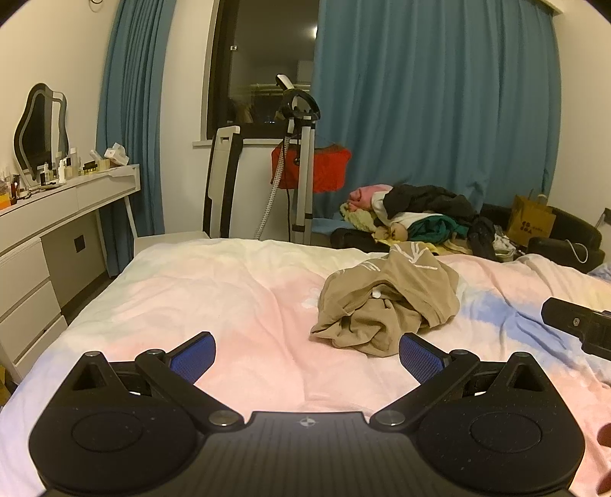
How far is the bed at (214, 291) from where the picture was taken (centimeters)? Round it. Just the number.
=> 44
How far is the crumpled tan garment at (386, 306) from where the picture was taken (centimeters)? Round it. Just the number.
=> 38
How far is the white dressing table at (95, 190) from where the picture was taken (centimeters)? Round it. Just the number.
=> 101
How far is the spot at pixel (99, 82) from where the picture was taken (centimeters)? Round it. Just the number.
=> 112
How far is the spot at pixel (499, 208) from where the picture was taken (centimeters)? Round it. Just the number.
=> 148
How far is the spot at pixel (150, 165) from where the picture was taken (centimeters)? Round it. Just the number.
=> 142
